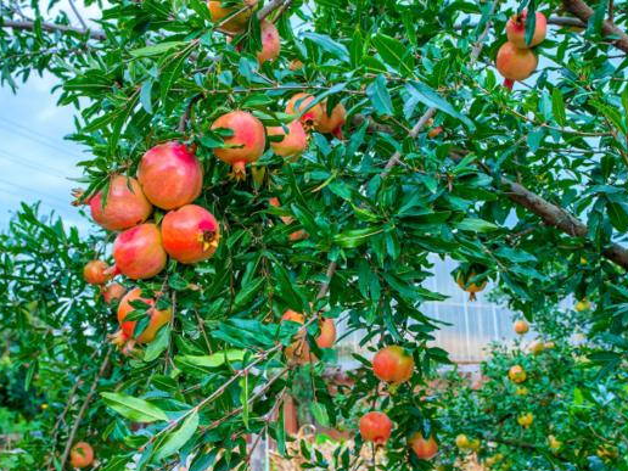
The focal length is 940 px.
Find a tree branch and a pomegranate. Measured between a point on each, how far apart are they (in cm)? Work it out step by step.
Tree branch: pixel (575, 228), depth ~ 167.5 cm
Pomegranate: pixel (240, 140), depth ~ 117.4 cm
Difference in the image plane ~ 57.4 cm
Depth difference = 167.5 - 117.4 = 50.1 cm
Distance = sqrt(difference in the image plane**2 + depth difference**2) = sqrt(57.4**2 + 50.1**2) = 76.2 cm
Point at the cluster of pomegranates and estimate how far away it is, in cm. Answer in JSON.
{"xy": [150, 239], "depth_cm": 120.6}
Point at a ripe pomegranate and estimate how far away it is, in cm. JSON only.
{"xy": [170, 175], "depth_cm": 117.0}
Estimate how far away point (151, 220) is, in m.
1.245
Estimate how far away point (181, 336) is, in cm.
125.2
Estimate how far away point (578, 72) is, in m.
1.550
